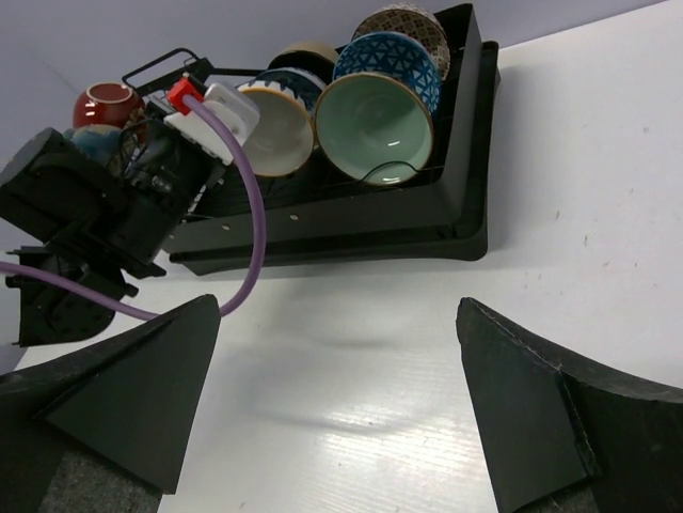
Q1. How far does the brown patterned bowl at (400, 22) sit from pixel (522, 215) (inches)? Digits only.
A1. 9.2

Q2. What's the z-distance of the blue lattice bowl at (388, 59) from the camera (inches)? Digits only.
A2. 16.3

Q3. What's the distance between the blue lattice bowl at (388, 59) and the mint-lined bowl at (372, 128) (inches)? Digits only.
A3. 2.7

